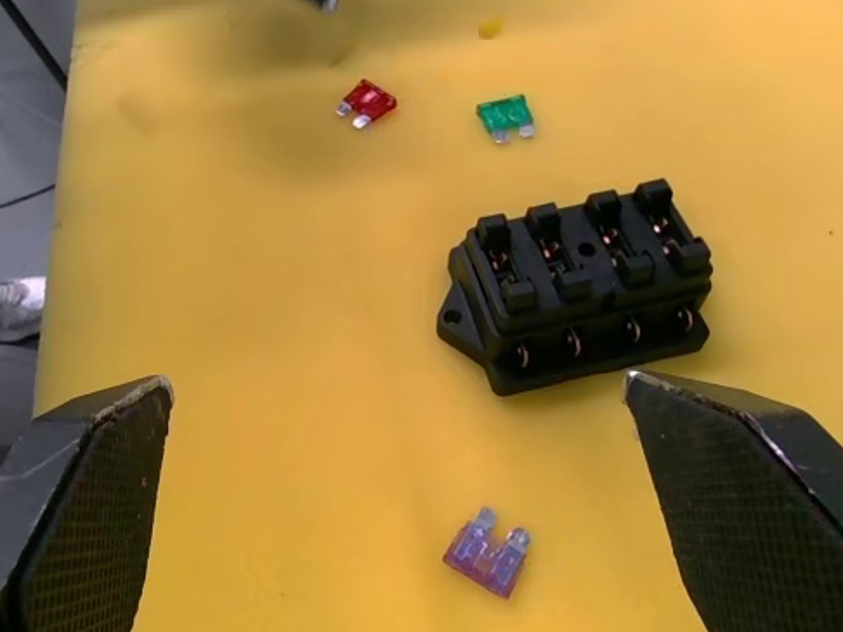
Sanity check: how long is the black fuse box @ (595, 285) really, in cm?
7.5 cm
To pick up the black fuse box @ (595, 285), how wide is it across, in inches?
1.9 in
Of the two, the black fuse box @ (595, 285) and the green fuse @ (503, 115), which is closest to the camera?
the black fuse box
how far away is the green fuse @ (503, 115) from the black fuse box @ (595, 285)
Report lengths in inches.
4.0 in
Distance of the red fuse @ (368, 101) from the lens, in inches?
10.5 in
